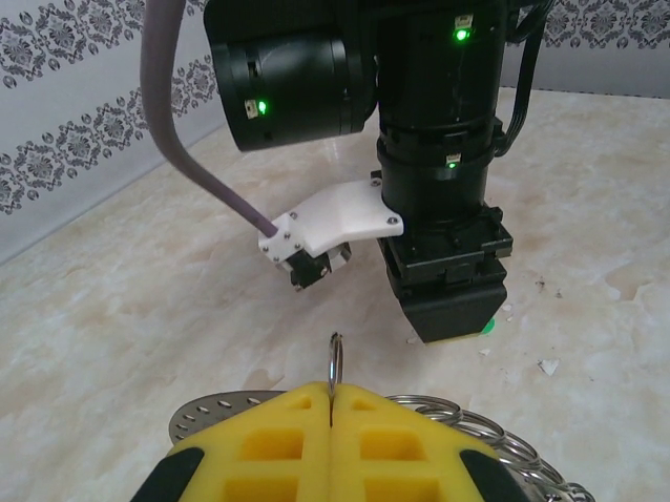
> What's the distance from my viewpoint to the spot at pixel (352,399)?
about 8.2 centimeters
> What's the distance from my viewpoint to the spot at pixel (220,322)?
about 37.9 centimeters
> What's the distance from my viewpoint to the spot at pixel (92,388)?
about 34.8 centimeters
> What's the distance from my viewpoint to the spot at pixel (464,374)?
about 29.9 centimeters
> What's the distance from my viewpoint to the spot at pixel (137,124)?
about 65.4 centimeters
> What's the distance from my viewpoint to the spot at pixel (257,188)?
about 54.8 centimeters
